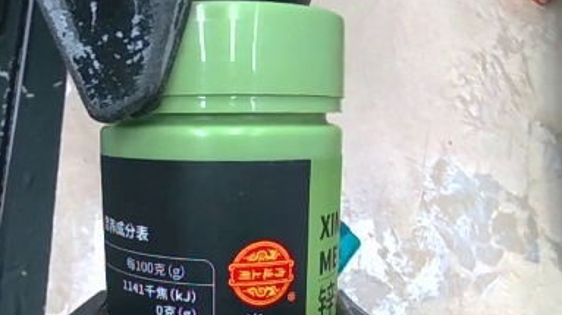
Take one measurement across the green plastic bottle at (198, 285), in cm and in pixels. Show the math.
Actual span ≈ 4.5 cm
Endpoints: (107, 284), (336, 288)
Span in pixels = √((336 - 107)² + (288 - 284)²) = 229 px
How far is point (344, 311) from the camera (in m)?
0.126
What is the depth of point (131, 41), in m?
0.090
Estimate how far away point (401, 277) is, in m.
0.362
